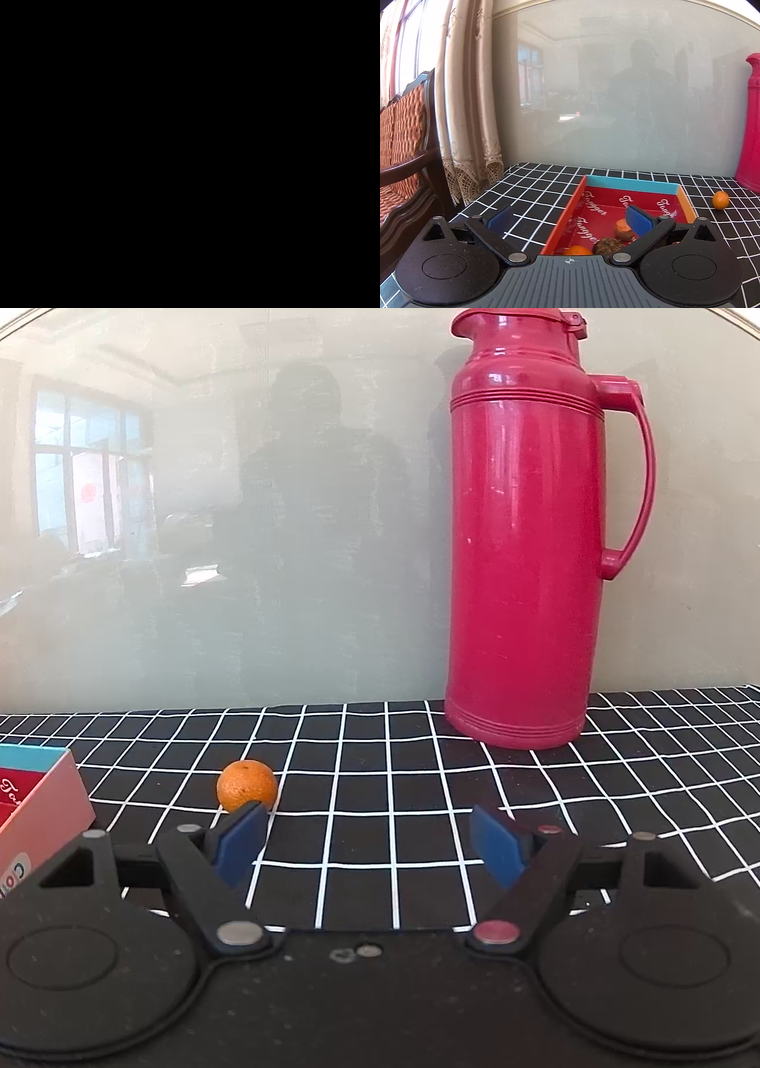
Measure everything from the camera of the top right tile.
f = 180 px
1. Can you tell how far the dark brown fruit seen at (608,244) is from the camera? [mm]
188
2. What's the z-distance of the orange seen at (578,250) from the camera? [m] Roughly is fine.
0.17
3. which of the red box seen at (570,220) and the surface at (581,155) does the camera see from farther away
surface at (581,155)
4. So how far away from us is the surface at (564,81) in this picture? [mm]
461
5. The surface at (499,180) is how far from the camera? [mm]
400
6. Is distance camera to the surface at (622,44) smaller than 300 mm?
no
